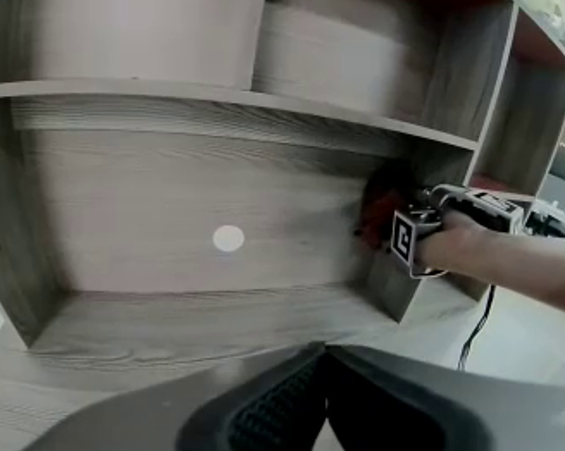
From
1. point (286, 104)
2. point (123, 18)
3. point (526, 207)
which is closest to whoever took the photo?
point (286, 104)

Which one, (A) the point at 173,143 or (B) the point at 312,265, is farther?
(B) the point at 312,265

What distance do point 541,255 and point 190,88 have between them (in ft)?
1.109

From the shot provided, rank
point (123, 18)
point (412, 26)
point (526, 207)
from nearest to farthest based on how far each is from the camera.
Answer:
1. point (123, 18)
2. point (412, 26)
3. point (526, 207)

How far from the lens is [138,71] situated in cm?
28.1

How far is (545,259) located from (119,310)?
56.0 centimetres

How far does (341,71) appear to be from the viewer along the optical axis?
13.06 inches

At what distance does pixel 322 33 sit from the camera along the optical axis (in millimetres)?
301

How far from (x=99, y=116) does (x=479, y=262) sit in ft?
1.528

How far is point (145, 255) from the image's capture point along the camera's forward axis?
408 mm

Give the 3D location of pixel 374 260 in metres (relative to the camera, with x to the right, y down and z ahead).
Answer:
(0.194, 0.076, 0.525)

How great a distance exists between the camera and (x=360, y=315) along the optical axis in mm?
457

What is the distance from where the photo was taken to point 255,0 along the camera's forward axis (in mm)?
170

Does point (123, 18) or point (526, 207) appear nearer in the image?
point (123, 18)

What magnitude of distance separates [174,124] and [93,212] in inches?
7.29

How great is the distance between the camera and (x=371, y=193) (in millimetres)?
434

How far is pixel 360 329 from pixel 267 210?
10.37 inches

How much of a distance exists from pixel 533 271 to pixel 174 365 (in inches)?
17.07

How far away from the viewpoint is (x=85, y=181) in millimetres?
330

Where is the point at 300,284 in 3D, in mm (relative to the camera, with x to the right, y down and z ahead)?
(35, 120, 515)

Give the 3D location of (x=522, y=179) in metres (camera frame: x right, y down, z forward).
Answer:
(0.501, -0.095, 0.407)

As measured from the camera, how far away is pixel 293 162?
1.263ft

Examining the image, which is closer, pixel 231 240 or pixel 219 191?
pixel 219 191
